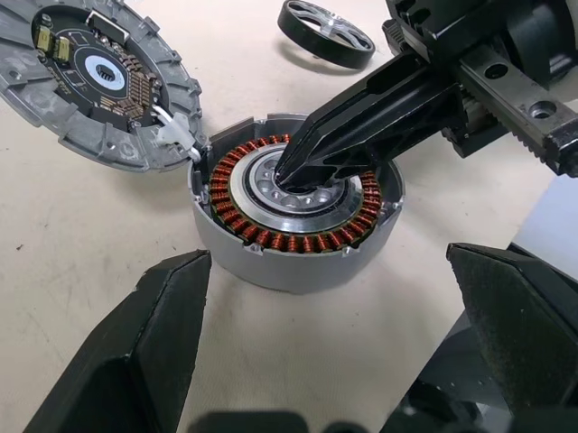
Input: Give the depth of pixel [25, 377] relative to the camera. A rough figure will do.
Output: The distance between the camera and pixel [25, 377] comes out to 11 cm.
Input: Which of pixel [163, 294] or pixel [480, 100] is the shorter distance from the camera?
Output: When pixel [163, 294] and pixel [480, 100] are compared by distance to the camera, the closer is pixel [163, 294].
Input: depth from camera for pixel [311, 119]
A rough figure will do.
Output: Looking through the camera, pixel [311, 119] is about 14 cm away.
